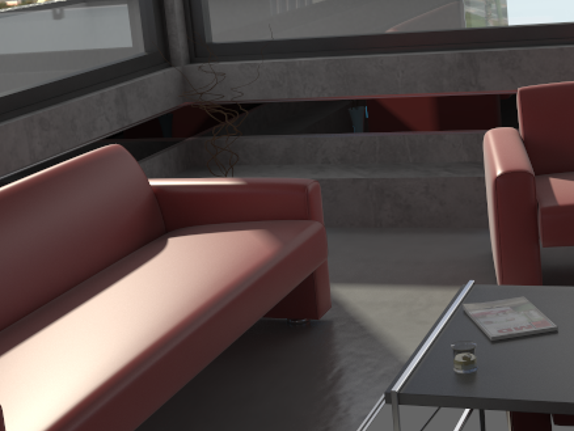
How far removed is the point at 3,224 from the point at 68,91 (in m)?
2.13

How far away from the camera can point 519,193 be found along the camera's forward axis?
5.03 metres

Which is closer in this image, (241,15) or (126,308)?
(126,308)

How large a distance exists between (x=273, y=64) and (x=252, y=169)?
2.22 ft

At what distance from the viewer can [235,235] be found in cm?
505

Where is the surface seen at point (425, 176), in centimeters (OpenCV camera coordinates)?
(80, -23, 670)

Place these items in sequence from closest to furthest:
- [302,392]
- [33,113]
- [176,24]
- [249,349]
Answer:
[302,392] → [249,349] → [33,113] → [176,24]

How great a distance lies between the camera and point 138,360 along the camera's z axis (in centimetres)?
372

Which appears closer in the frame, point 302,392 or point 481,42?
point 302,392

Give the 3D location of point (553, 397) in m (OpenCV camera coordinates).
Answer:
(0.76, 0.52, 3.33)

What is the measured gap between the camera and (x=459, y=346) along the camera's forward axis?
3619 millimetres

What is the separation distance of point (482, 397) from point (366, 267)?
275 centimetres

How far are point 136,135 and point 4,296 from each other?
274 centimetres

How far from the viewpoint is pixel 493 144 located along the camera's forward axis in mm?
5577

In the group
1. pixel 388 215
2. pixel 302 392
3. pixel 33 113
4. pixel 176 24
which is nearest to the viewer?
pixel 302 392

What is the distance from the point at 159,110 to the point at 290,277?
2739 mm

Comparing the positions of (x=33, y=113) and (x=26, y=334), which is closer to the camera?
(x=26, y=334)

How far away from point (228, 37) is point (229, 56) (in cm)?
14

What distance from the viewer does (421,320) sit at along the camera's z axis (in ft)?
17.3

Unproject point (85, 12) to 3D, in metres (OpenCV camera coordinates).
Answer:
(-1.17, -1.18, 6.73)

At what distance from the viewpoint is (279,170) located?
7244mm

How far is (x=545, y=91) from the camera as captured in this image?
227 inches

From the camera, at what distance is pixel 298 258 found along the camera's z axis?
15.9 ft
